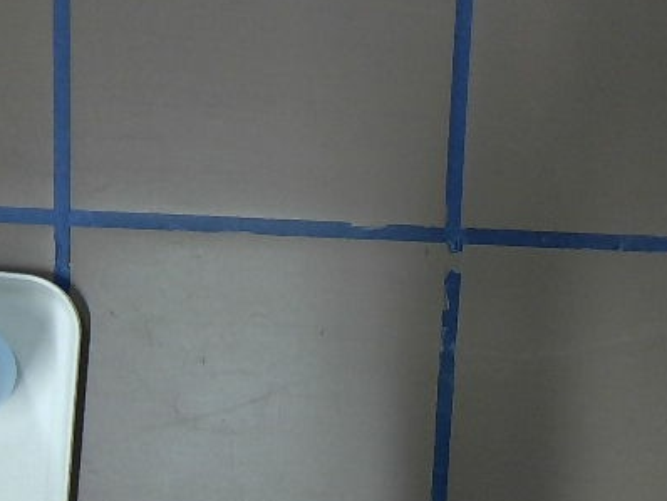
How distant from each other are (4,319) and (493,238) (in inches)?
12.03

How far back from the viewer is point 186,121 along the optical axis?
0.477 m

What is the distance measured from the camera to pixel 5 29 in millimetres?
476

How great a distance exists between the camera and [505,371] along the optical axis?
48.2 centimetres

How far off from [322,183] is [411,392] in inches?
5.59

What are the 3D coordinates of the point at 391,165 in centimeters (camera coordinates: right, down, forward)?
(3.5, -5.2, 47.6)

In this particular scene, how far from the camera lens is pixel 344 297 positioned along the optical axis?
48.2 centimetres

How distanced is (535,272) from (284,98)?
0.614 feet

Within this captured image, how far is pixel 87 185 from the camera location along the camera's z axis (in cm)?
48.1

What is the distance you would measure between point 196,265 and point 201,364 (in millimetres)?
62

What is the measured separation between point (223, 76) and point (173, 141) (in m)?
0.050

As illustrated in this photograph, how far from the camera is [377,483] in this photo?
1.602ft

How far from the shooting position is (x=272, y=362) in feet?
1.591

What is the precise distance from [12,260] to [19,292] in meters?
0.021

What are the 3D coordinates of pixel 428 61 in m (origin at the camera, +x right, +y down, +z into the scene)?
(0.057, -0.114, 0.472)

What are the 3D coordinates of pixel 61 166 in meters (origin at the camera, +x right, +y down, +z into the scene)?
(-0.166, -0.051, 0.481)

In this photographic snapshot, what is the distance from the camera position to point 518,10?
1.538ft

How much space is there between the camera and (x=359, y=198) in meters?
0.478
